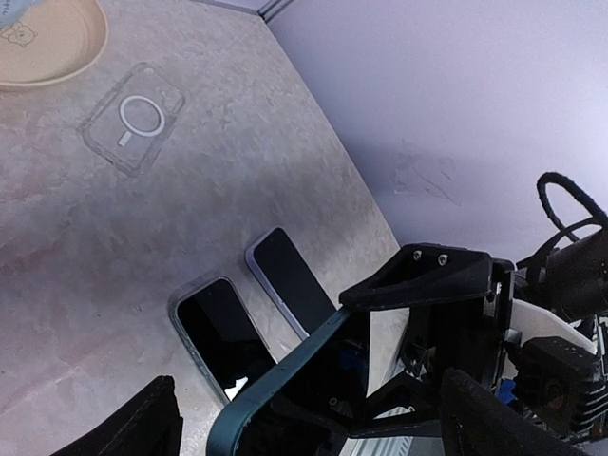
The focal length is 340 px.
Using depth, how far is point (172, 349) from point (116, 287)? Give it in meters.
0.069 m

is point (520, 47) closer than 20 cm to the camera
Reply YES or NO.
NO

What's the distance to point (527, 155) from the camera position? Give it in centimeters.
58.7 cm

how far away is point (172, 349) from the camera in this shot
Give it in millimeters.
255 mm

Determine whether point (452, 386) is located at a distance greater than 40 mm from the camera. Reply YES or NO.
YES

